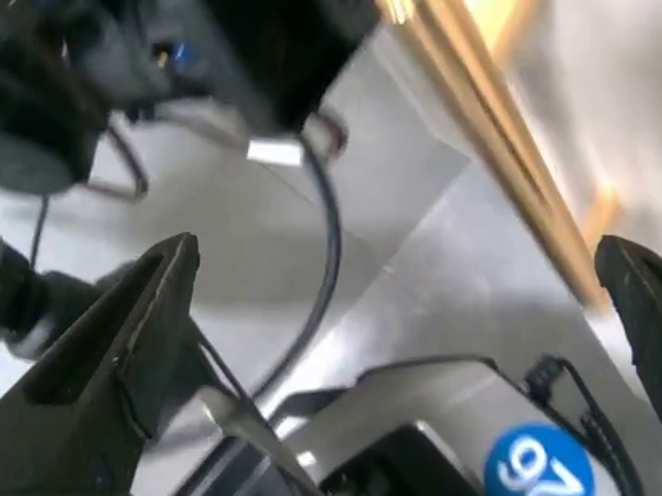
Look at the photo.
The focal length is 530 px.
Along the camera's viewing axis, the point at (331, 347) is 0.952 m out.
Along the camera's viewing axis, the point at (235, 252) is 0.742 m out.
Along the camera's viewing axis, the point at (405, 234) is 0.901 m out.
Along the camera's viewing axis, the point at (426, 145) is 0.817 m out.
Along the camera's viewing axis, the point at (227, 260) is 0.740 m out.
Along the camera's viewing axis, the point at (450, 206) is 0.880 m out.
